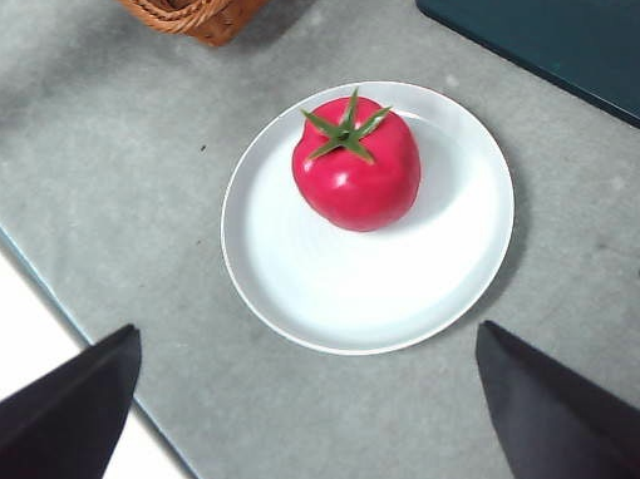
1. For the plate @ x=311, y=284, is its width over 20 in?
Nope
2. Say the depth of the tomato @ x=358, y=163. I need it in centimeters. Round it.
That's 31 cm.
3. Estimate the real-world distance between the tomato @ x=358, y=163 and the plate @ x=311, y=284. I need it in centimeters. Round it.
They're about 9 cm apart.
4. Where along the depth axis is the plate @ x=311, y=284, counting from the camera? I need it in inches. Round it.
I'd estimate 14 in.
